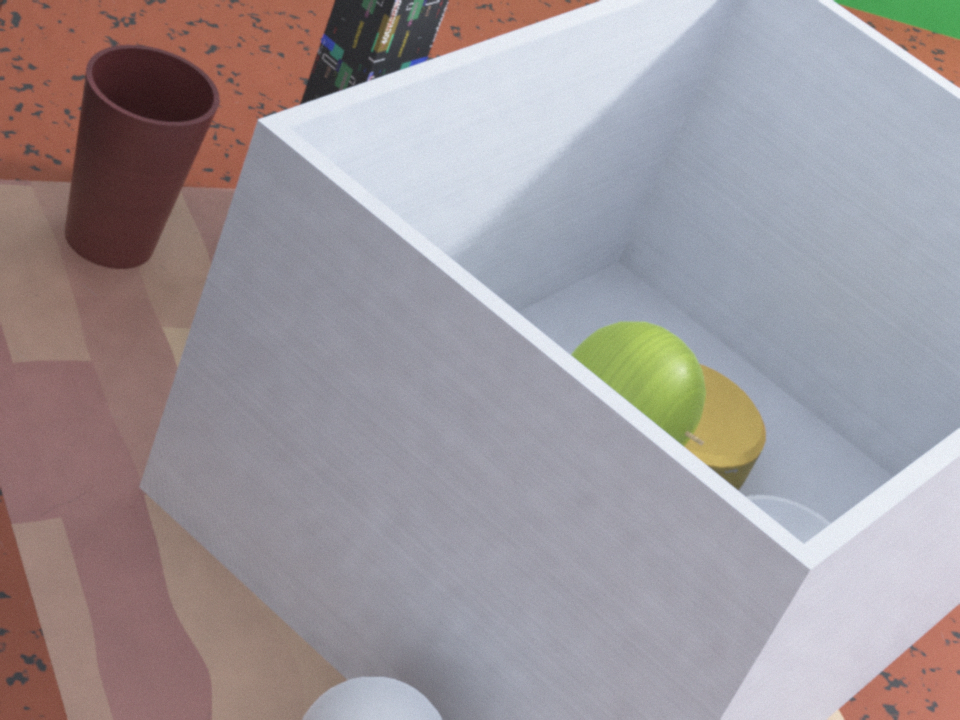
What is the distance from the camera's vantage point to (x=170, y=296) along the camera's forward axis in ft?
3.827

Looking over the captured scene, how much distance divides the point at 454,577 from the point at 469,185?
0.243m

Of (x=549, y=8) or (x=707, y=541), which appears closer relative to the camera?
(x=707, y=541)

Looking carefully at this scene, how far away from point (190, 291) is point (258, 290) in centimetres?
23.1

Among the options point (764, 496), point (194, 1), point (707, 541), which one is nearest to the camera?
point (707, 541)

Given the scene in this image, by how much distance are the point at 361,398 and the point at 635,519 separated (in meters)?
0.142

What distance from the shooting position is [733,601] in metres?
0.842

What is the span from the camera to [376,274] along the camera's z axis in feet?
2.968

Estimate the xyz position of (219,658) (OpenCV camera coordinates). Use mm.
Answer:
(-117, 134, 984)

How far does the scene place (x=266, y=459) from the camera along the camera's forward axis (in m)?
0.985

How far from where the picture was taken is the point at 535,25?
1.059m

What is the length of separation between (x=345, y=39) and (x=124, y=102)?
12.2 centimetres

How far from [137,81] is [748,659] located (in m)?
0.497

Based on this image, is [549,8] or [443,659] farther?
[549,8]

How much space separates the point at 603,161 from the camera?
3.968ft

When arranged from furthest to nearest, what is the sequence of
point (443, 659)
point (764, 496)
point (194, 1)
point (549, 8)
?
point (549, 8) → point (194, 1) → point (764, 496) → point (443, 659)

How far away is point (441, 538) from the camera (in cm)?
93.1

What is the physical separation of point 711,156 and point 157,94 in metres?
0.321

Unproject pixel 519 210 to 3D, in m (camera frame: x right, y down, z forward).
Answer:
(0.021, -0.080, 1.164)

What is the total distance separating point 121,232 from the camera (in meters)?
1.150

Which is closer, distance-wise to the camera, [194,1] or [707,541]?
[707,541]

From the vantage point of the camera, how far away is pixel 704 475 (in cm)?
83.5

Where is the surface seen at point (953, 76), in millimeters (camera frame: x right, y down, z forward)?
(364, -218, 1678)
